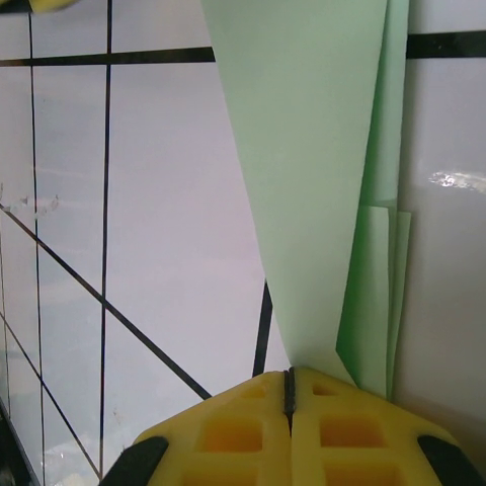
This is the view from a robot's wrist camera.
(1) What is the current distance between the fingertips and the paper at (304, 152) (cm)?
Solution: I'd put it at 5.5 cm.
